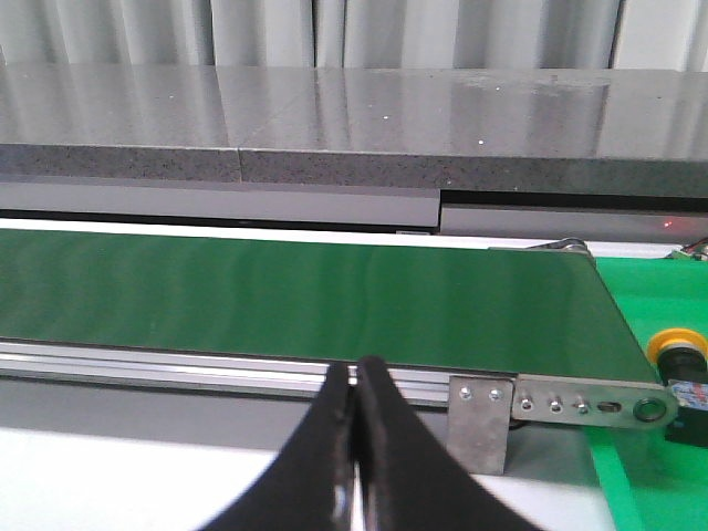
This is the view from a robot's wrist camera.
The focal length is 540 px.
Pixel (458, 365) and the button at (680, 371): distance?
16 centimeters.
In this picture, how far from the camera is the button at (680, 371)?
35 centimeters.
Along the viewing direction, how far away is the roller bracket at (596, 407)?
29 centimeters.
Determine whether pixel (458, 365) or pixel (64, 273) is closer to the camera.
Pixel (458, 365).
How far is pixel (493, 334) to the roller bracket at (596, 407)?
7 centimeters.
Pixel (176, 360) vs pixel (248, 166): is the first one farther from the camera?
No.
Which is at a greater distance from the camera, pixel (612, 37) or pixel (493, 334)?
Pixel (612, 37).
